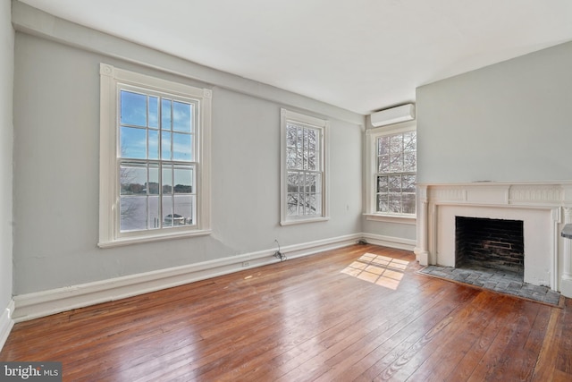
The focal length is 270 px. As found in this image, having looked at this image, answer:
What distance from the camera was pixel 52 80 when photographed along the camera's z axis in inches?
99.3

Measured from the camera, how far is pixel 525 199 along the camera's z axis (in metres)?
3.26

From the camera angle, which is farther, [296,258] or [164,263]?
[296,258]

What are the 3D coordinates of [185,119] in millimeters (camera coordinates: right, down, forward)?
(-1282, -911, 3408)

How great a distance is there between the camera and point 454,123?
3.86 metres

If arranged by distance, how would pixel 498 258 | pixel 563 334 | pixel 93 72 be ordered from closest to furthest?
1. pixel 563 334
2. pixel 93 72
3. pixel 498 258

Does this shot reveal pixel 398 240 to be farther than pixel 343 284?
Yes

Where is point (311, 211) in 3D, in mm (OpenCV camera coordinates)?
(469, 378, 4922)

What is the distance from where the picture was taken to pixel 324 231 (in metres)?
5.02

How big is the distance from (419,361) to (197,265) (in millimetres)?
2572

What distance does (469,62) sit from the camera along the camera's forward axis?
3.41 m

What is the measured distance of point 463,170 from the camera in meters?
3.78

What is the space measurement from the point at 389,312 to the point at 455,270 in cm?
187

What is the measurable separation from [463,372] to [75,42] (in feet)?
13.7

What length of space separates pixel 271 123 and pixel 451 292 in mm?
3281

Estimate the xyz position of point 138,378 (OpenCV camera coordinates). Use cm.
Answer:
(-90, 115, 164)

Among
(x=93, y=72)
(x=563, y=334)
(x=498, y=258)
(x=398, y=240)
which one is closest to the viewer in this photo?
(x=563, y=334)

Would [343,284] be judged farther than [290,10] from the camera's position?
Yes

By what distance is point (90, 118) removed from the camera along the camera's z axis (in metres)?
2.70

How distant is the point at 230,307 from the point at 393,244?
12.1 feet

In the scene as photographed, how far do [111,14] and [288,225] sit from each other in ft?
11.1

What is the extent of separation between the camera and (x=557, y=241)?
3.04 m

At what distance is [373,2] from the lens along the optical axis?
2297 mm
